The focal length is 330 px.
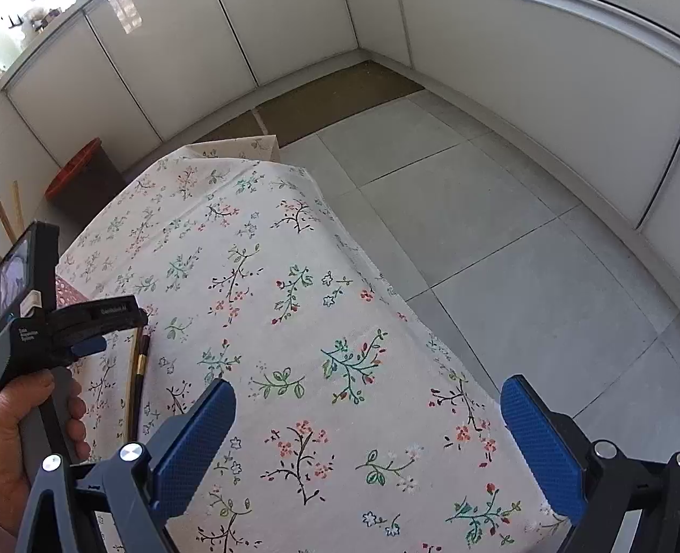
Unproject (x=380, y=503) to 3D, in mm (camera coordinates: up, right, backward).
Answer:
(-136, 21, -163)

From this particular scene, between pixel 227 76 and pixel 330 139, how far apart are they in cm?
51.7

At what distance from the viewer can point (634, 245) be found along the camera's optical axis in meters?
0.41

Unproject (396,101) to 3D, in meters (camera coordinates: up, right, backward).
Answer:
(0.528, 0.158, -0.885)

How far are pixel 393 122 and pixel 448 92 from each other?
0.18m

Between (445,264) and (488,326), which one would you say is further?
(445,264)

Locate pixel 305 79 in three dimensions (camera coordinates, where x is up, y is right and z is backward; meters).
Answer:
(0.754, -0.148, -1.105)

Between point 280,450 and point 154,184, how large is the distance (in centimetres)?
43.6

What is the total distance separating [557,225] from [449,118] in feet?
1.41

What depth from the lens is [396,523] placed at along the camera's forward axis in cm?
15.4

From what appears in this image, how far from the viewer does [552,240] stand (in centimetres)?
50.5

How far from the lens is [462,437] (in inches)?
6.74

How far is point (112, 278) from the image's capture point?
0.37m

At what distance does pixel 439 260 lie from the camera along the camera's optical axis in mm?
552

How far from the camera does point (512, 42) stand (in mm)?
423

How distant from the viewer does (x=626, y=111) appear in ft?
0.94

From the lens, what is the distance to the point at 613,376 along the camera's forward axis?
35.4 centimetres

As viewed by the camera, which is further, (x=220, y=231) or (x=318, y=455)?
(x=220, y=231)

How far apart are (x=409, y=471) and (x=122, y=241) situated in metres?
0.46

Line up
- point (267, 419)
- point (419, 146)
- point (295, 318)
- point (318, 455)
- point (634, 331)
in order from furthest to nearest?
point (419, 146) → point (634, 331) → point (295, 318) → point (267, 419) → point (318, 455)

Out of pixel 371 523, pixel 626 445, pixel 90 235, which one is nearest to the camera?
pixel 371 523

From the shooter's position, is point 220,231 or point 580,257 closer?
point 220,231

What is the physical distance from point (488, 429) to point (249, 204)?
0.31 meters
